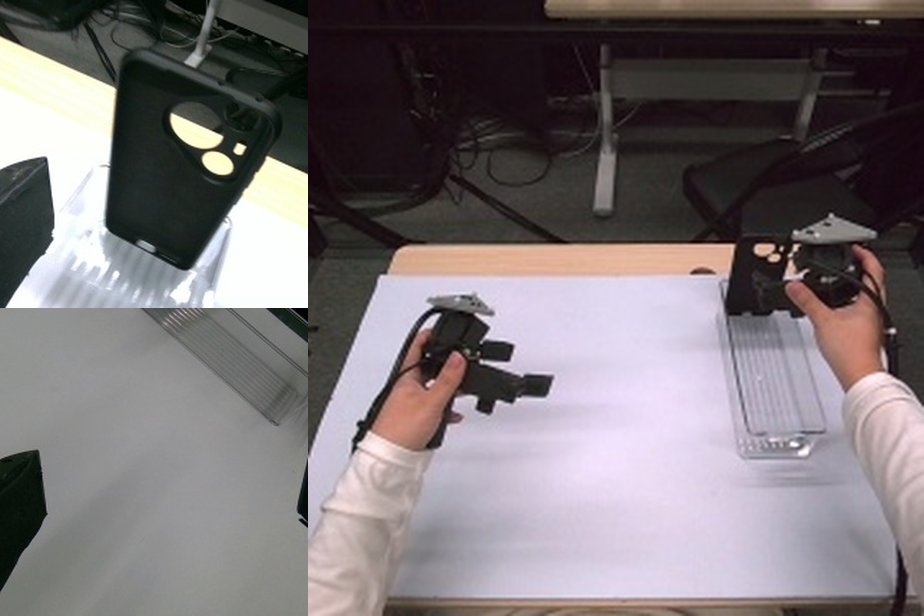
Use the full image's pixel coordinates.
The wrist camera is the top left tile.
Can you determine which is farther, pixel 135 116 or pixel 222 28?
pixel 222 28

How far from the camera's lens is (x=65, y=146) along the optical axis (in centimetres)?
31.2

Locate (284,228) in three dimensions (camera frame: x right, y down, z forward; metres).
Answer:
(0.126, 0.072, 0.293)

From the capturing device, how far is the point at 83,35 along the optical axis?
1.618 meters

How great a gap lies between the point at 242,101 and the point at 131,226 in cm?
14.4

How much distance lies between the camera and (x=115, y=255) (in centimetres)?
24.8

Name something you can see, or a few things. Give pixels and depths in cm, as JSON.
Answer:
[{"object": "phone case", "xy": [188, 169], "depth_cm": 16.9}]

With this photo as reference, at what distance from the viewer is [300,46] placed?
1.398 meters

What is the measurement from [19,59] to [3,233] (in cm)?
40.2

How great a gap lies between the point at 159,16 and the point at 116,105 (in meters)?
1.590

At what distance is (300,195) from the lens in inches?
13.56

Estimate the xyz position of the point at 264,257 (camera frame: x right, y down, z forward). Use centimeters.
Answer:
(9.8, 9.2, 27.1)

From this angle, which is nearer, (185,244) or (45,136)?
(185,244)

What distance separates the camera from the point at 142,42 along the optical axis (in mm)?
1679

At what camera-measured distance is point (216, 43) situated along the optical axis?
1.794 meters

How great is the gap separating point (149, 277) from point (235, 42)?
6.038ft

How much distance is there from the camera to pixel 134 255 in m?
0.250

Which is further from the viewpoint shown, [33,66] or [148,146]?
[33,66]
